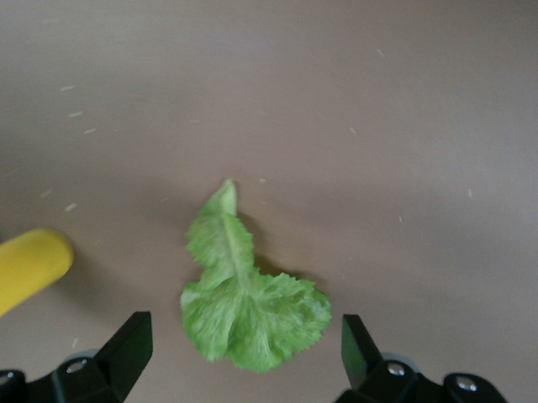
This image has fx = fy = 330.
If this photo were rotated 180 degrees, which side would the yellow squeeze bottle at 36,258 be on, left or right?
right

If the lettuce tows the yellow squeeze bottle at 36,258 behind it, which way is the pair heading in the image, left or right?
right

